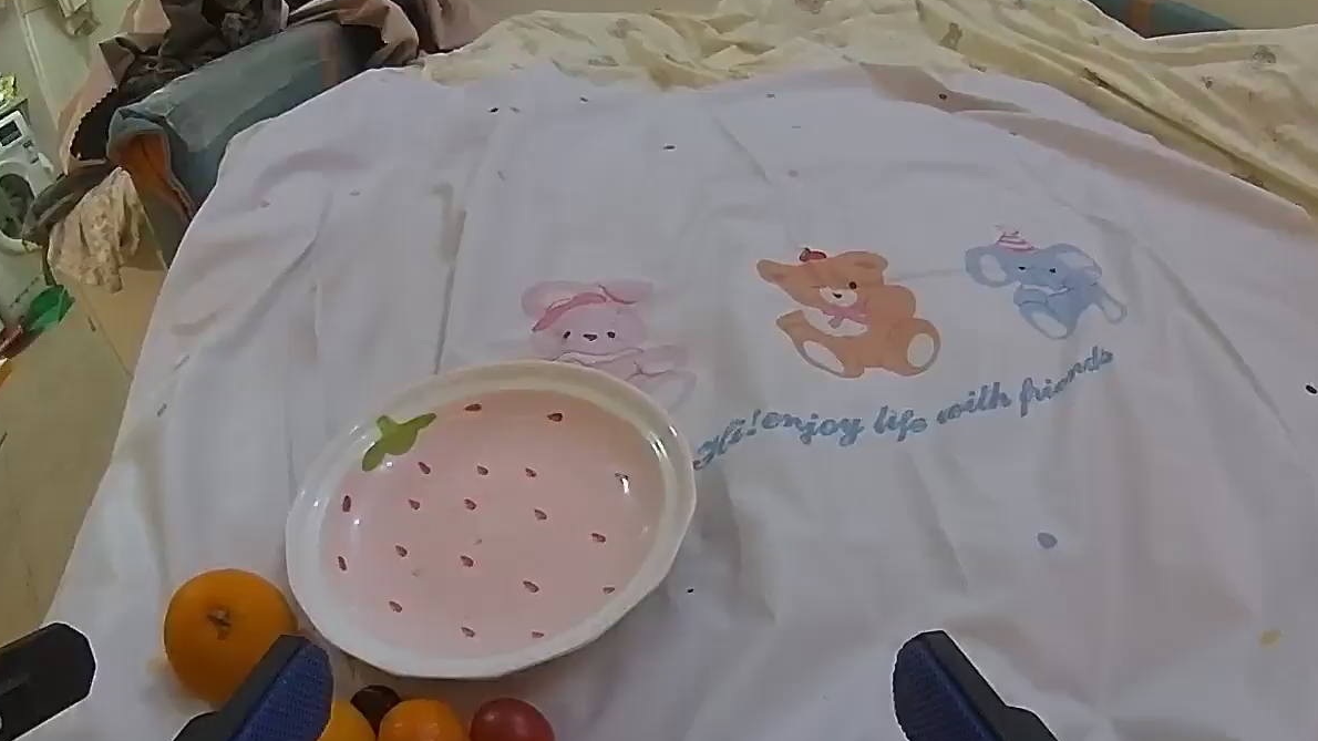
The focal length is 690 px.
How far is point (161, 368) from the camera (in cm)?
44.2
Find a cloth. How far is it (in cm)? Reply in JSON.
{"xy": [1185, 491], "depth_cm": 26.3}
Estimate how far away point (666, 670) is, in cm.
26.3
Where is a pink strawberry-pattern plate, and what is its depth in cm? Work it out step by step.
Position in the image: (503, 511)
Edge pixels: (292, 587), (688, 450)
Size in the image = sqrt((688 - 292)^2 + (587 - 450)^2) = 419 px
Actual size ≈ 19.6 cm
Depth = focal length * actual size / size in the image = 690 * 19.6 / 419 = 32.3 cm
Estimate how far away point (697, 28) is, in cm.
96.6
